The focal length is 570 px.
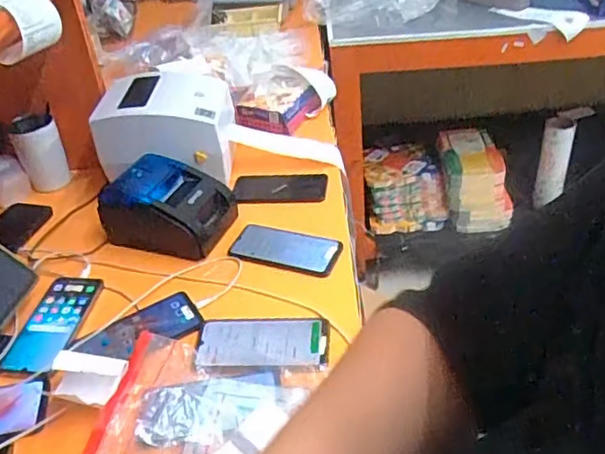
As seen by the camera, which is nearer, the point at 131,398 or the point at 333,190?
the point at 131,398

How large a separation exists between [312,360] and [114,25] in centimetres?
130.4

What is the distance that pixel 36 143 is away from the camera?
101.7 centimetres

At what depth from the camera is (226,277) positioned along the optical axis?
2.813 feet

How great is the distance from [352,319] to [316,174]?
35.0 centimetres

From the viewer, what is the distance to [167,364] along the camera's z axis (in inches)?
27.21

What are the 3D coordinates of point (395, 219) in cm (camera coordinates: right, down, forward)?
(31.5, -2.6, 193.3)

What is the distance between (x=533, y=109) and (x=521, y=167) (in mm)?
372

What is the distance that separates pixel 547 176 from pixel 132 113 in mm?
1452

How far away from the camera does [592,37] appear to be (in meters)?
1.542

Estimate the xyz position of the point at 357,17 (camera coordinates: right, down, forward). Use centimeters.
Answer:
(15.3, -57.7, 157.7)

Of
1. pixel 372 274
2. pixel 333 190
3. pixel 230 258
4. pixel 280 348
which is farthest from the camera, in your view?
pixel 372 274

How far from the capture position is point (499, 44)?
154.8 centimetres

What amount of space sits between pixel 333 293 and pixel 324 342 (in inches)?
19.82

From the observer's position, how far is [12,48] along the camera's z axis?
66.7 centimetres

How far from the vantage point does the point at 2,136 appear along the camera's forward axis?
1001mm

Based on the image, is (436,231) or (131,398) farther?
(436,231)

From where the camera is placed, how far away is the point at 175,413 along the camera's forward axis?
2.056 ft

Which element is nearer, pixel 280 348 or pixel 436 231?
pixel 280 348

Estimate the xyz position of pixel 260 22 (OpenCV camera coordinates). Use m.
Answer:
(-0.117, -0.570, 1.599)

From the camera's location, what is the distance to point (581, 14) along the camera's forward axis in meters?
1.492

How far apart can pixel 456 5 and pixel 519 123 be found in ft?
2.094

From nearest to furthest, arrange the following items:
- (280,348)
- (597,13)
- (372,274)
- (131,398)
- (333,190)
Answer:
(131,398) < (280,348) < (333,190) < (597,13) < (372,274)
